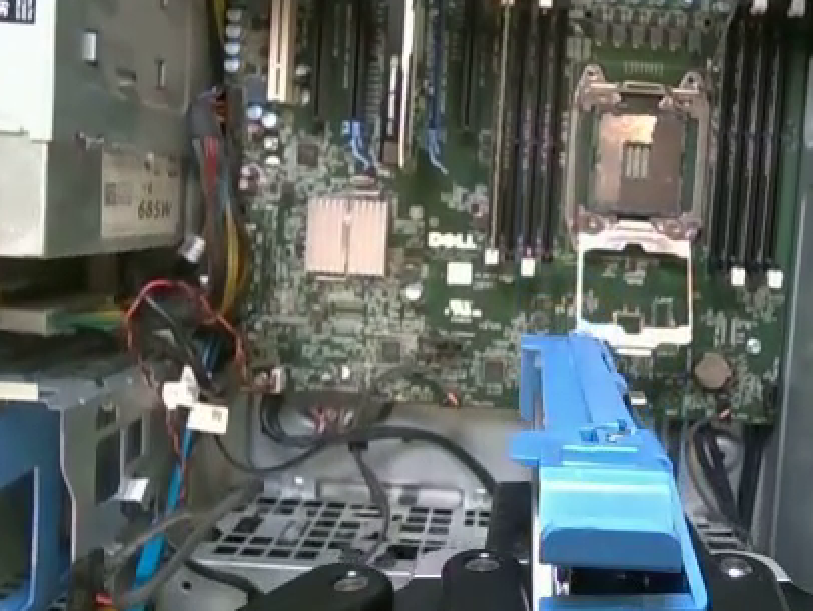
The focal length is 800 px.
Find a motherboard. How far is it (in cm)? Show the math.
Position in the image: (523, 99)
Opposite edges: (243, 110), (798, 145)
Size in the image = sqrt((798 - 243)^2 + (145 - 110)^2) = 556 px
Actual size: about 30.9 cm
Distance = focal length * actual size / size in the image = 800 * 30.9 / 556 = 44.5 cm
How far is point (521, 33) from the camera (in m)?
0.44
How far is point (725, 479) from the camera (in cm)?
47.2
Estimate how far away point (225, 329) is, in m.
0.41
